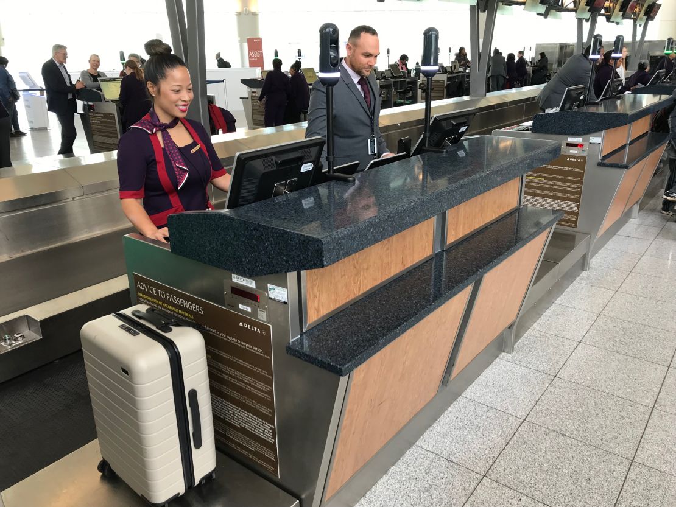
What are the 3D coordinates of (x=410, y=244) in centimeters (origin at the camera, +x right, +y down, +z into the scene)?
(28, -4, 212)

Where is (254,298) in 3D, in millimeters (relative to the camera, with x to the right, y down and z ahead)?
(-251, 136, 1655)

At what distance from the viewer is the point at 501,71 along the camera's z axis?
12.8 meters

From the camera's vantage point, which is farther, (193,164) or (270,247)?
(193,164)

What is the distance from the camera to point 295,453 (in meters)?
1.78

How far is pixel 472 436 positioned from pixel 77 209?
8.83ft

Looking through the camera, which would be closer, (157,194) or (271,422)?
(271,422)

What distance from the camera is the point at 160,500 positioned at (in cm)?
173

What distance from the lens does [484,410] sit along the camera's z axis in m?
2.76

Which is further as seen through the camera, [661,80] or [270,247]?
[661,80]

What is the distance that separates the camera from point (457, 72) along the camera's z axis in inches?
553

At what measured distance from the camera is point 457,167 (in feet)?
7.39

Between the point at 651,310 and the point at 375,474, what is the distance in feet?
8.73

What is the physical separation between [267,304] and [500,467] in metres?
1.39

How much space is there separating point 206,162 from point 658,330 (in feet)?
10.0

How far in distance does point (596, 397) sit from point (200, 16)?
3.74m

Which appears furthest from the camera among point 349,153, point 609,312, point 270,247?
point 609,312

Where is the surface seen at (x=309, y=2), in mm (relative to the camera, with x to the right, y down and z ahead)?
(-989, -8600, 18719)

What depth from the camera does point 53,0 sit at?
13.9m

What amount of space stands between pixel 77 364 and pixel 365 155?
201 centimetres

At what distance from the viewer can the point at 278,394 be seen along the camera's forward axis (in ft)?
5.72

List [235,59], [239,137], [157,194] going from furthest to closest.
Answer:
[235,59]
[239,137]
[157,194]

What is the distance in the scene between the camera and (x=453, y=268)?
7.16 ft
